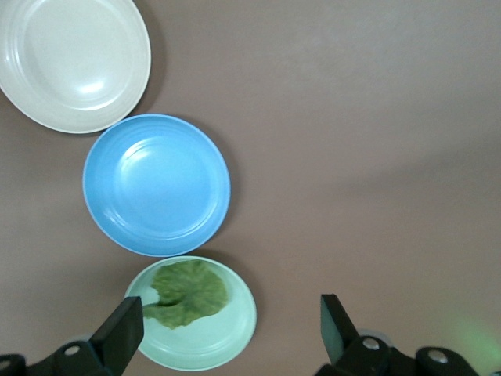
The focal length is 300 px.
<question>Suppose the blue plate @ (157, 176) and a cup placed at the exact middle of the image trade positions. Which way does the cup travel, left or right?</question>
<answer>Left.</answer>
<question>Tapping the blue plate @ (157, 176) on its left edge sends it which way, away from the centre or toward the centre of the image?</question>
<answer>Toward the centre.</answer>
